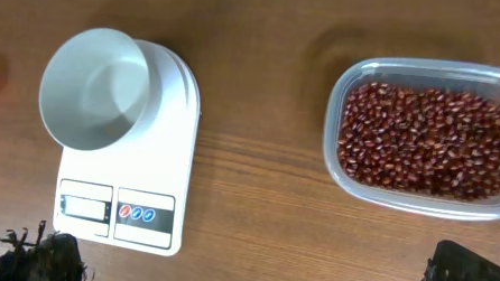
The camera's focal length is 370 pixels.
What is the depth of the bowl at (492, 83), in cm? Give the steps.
Physical span ≈ 12.1 cm
Edges: (429, 215), (447, 60)
Apparent span = √((447 - 429)² + (215 - 60)²) = 156 px
Depth = focal length · physical span / apparent span = 370 · 12.1 / 156 = 28.7 cm
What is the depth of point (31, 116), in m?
0.46
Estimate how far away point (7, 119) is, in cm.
46.4
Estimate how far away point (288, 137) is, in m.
0.38
